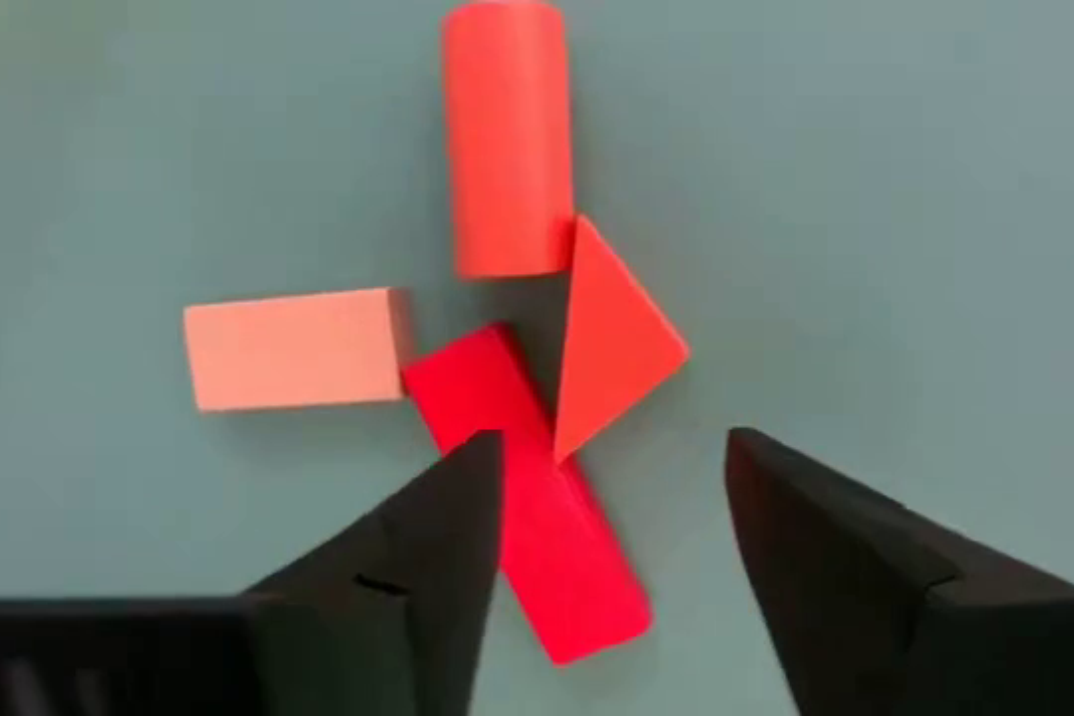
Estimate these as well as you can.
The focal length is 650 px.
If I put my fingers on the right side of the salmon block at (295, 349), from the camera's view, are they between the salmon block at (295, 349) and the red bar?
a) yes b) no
a) yes
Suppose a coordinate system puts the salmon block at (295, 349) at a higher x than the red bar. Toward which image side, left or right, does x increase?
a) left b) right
a) left
